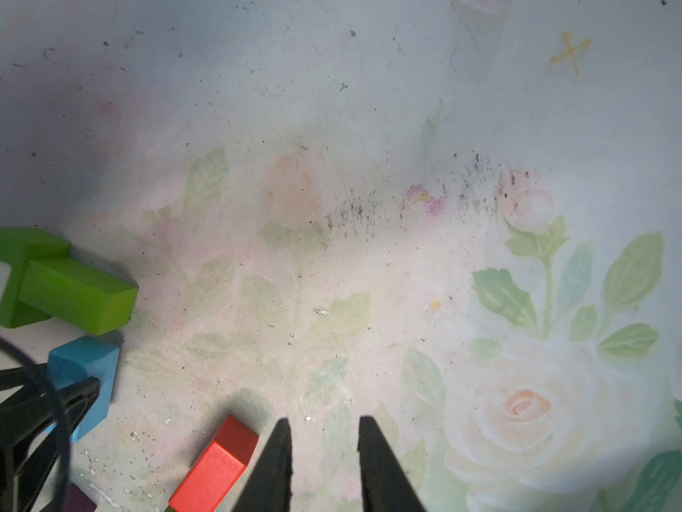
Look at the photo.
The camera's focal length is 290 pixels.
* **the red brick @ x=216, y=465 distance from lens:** 19.1 centimeters
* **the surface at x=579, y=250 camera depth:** 21.4 centimeters
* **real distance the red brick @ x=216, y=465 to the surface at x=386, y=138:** 24.3 centimeters
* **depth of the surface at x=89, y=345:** 19.7 centimeters
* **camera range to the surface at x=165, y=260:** 20.9 centimeters
